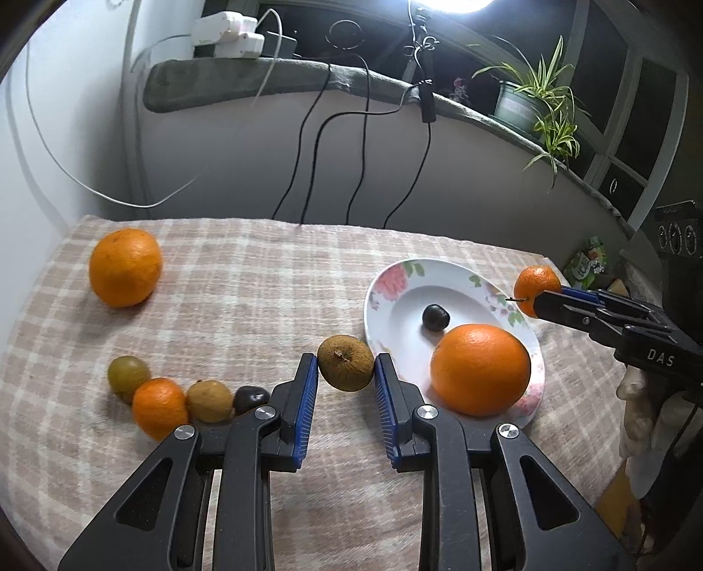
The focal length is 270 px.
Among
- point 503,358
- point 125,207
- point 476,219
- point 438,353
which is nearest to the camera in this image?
point 503,358

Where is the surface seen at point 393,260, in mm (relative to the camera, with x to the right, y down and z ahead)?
(54, -36, 303)

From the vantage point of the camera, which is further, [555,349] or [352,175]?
[352,175]

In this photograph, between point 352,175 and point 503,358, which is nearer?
point 503,358

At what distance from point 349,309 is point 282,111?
30.6cm

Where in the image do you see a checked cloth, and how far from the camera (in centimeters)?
(246, 286), 22.6 centimeters

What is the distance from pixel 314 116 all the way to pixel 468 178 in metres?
0.30

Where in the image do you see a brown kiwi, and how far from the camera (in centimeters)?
[345,363], 11.2 centimeters

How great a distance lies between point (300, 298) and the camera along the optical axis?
23.1 centimetres

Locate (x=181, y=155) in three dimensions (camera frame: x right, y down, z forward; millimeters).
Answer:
(-266, -220, 335)

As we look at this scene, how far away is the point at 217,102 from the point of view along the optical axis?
0.945ft

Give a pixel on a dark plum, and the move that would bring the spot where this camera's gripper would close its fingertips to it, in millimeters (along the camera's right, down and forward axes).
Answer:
(436, 316), offset (76, -14, 89)

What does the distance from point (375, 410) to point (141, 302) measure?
0.21 meters

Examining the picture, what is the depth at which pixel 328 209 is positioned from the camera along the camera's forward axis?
1.496ft

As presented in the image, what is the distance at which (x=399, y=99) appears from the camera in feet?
1.07

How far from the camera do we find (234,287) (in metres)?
0.22

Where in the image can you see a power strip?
(229, 34)

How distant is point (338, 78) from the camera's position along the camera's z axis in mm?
292

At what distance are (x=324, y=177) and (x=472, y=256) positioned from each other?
0.26m

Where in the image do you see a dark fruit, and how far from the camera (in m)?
[250,397], 0.143 m

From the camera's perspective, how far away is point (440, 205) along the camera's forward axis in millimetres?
482

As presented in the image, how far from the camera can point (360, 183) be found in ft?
1.42

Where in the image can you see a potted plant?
[535, 101]
